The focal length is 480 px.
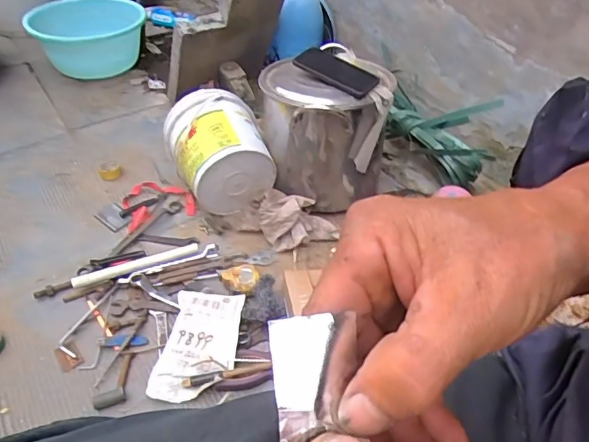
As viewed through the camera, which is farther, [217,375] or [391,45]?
[391,45]

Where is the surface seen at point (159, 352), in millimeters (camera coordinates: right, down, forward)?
(-215, 210, 769)

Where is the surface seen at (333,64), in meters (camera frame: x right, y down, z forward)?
(0.079, -0.314, 0.965)

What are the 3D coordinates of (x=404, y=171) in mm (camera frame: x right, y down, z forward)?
(273, -124, 1197)

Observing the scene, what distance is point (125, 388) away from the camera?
0.722m

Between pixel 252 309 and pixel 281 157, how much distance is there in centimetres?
35.0

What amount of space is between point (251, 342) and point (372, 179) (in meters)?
0.547

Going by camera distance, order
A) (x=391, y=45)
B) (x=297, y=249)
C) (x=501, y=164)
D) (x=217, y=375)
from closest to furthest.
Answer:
(x=217, y=375), (x=297, y=249), (x=501, y=164), (x=391, y=45)

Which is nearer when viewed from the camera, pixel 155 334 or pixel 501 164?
pixel 155 334

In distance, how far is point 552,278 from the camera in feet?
0.525

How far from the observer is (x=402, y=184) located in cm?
118.0

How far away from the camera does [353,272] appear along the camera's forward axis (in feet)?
0.553

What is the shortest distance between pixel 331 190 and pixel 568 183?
0.970 meters

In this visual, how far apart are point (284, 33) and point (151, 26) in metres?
0.524

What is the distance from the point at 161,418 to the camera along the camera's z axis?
0.884ft

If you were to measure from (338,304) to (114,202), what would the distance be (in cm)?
96.7

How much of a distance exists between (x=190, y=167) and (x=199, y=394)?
16.55 inches

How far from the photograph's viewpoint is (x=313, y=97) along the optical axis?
35.26 inches

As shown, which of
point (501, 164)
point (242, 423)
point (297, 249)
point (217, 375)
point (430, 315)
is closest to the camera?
point (430, 315)

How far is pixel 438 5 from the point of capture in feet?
3.610

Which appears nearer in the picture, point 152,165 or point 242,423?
point 242,423

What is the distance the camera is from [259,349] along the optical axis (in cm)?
78.5

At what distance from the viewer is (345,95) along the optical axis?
0.903m
